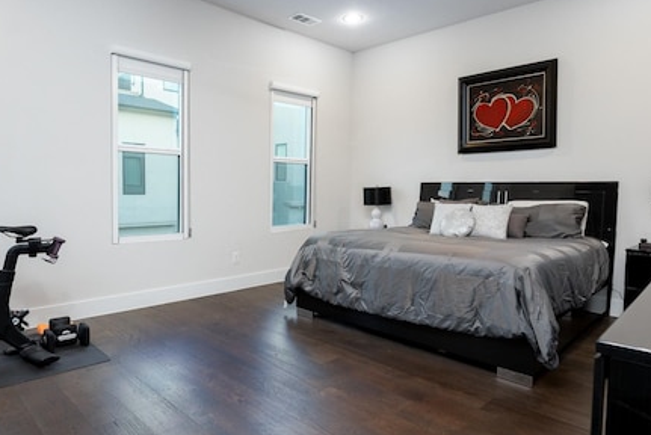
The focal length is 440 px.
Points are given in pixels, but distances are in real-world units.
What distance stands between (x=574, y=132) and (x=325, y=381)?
352 centimetres

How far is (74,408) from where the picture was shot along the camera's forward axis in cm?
213

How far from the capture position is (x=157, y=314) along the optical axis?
3.75 meters

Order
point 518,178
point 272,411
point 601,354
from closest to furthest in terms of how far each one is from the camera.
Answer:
1. point 601,354
2. point 272,411
3. point 518,178

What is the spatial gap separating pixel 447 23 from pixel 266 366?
4.34 meters

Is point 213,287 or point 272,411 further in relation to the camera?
point 213,287

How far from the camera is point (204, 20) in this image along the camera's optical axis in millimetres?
4378

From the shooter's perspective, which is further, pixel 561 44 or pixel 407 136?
pixel 407 136

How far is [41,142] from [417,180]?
162 inches

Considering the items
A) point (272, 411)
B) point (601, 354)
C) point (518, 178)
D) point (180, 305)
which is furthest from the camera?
point (518, 178)

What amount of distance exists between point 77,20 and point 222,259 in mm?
2629

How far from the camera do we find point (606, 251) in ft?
13.6

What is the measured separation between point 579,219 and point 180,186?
371 cm

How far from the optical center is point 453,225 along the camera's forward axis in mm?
4219

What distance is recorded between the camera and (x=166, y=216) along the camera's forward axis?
424cm

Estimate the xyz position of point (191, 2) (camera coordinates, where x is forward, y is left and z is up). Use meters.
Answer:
(4.25, 1.37, 2.17)

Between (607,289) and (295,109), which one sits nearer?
(607,289)

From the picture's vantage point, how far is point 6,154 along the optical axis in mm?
3091

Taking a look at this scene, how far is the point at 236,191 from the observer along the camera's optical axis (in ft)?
15.7

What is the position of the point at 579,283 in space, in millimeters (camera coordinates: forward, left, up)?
(3385, -1791, -470)

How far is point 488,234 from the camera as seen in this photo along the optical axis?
4126mm

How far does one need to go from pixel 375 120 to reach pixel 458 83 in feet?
3.84

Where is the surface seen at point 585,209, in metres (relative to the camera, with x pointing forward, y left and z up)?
(4.27, -2.31, 0.08)
